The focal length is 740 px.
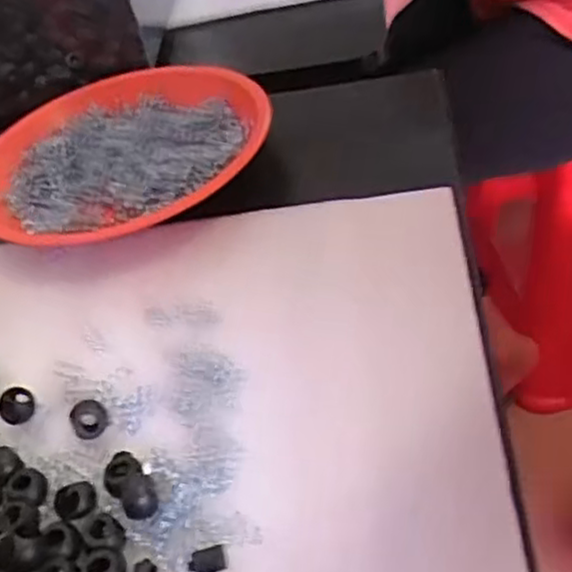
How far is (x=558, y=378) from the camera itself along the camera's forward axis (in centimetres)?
115.9

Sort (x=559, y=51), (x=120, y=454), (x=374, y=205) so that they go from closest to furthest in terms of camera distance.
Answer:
(x=120, y=454) → (x=374, y=205) → (x=559, y=51)

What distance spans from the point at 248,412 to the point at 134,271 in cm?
11.6

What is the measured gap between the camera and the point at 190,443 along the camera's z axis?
1.055 feet

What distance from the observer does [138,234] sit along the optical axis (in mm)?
402

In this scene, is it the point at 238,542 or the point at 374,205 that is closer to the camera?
the point at 238,542

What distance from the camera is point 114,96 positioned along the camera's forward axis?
52.9cm

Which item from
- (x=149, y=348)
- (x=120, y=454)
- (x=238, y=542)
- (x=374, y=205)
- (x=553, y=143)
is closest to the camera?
(x=238, y=542)

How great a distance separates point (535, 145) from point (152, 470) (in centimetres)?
64.8

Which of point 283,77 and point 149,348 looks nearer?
point 149,348

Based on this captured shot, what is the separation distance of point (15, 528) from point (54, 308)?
0.424 ft

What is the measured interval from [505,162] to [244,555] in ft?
2.168

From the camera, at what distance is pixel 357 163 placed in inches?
19.07

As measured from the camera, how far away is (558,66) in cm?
73.1

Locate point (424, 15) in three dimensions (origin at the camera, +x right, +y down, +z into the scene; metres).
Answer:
(0.192, -0.375, 1.017)

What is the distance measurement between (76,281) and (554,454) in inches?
37.59

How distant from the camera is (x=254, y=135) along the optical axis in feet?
1.424

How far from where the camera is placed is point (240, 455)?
0.312 meters

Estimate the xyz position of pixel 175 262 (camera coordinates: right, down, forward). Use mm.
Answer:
(-60, -13, 396)

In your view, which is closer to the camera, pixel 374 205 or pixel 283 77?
pixel 374 205

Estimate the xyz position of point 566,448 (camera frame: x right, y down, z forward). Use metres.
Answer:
(0.431, 0.250, 1.152)

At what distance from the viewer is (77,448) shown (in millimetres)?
331

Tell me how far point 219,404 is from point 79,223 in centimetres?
16.8
